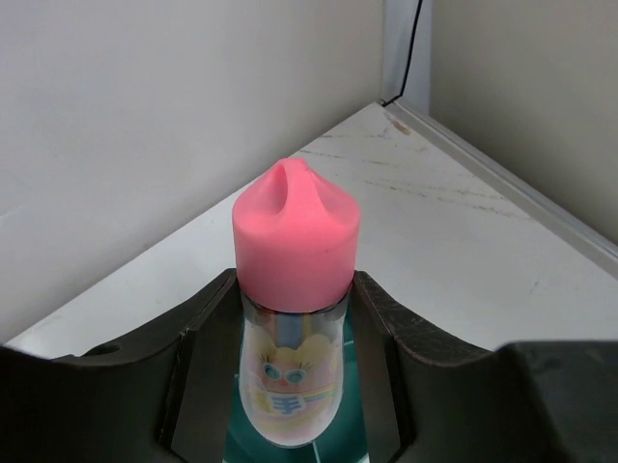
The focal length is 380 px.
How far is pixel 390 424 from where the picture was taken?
2.97 inches

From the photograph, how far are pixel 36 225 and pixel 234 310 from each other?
1.001ft

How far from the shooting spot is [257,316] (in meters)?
0.134

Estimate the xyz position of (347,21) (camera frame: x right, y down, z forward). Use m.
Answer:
(0.039, -0.240, 0.418)

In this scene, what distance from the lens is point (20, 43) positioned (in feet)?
0.824

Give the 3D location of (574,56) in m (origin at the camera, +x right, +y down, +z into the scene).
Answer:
(0.242, -0.167, 0.345)

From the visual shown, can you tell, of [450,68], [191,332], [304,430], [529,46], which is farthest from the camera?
[450,68]

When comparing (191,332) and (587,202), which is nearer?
(191,332)

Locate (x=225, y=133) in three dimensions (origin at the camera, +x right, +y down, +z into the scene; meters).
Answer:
(-0.093, -0.112, 0.407)

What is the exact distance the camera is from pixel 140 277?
0.398m

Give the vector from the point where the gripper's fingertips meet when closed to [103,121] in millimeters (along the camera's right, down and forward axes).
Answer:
(-170, -114, 167)

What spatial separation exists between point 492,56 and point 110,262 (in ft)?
1.607

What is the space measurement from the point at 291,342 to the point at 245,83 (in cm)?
32.2

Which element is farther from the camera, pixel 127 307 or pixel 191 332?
pixel 127 307

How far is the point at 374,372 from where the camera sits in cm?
9.4

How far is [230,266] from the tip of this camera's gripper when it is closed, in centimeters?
26.2

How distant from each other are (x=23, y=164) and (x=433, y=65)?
0.503m

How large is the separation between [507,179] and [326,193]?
0.398 meters

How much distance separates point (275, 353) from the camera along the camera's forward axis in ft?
0.458

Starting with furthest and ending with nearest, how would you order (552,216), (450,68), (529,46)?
(450,68), (552,216), (529,46)

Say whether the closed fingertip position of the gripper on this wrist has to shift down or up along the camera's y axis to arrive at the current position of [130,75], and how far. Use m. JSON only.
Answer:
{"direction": "up", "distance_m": 0.149}

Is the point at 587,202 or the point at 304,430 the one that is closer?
the point at 304,430

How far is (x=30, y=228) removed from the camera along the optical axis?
0.333 meters

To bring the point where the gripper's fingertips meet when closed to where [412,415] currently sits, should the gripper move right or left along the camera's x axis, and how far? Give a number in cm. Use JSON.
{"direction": "right", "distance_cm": 2.2}

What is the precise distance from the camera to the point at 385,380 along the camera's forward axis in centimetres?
7.9

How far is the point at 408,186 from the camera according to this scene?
43.5 cm

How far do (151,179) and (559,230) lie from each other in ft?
1.414
